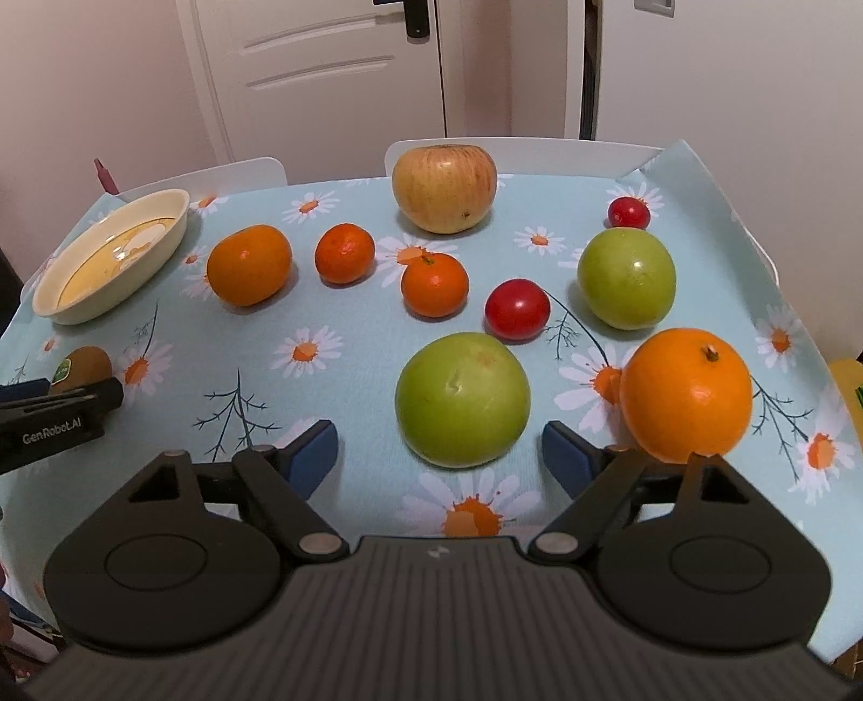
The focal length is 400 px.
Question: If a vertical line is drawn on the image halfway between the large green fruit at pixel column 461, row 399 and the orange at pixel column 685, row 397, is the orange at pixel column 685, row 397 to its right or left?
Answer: right

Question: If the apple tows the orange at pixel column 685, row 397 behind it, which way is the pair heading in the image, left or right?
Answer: left

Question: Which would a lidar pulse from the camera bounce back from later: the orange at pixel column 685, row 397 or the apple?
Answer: the apple

